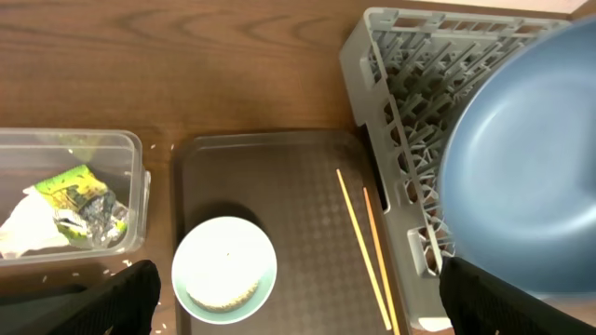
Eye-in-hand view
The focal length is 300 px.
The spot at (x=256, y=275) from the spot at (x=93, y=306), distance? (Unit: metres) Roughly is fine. 0.34
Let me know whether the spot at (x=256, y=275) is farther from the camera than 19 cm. Yep
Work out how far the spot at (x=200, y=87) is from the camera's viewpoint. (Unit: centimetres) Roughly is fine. 48
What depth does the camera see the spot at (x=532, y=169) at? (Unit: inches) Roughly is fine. 10
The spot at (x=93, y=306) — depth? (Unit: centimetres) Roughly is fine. 7
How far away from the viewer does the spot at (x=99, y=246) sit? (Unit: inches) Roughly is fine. 12
